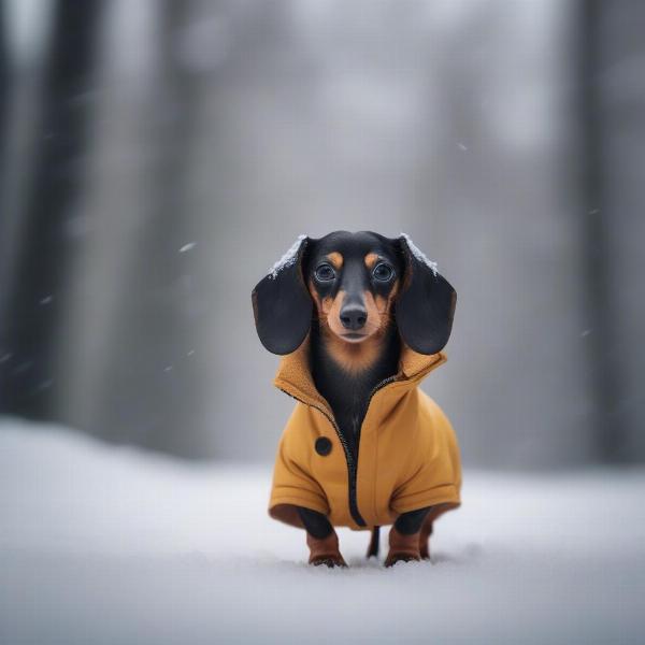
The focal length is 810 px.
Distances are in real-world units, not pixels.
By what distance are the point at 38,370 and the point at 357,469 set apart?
7.73ft

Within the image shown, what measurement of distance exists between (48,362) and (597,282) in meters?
2.44

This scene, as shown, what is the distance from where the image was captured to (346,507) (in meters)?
1.54

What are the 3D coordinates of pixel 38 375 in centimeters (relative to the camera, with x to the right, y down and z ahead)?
(-122, 23, 347)

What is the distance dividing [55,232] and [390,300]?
7.78ft

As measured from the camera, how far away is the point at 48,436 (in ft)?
10.5

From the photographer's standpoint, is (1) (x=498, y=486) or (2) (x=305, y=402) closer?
(2) (x=305, y=402)

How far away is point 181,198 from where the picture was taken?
3.67m

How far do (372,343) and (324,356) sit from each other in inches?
4.0

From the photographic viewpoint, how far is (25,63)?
347 centimetres

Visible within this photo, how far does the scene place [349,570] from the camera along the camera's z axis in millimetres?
1450

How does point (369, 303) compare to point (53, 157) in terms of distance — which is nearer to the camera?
point (369, 303)

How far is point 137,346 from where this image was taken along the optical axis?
3588 mm

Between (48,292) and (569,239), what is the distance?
2313 mm

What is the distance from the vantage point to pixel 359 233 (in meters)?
1.60

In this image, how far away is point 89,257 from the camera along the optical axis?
3568 mm

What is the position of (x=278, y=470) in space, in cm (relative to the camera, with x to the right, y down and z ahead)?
(-9, 29, 160)

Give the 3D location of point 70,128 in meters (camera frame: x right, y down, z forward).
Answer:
(-1.11, -0.85, 3.55)

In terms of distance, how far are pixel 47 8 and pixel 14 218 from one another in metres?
0.94

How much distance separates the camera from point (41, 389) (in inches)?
136
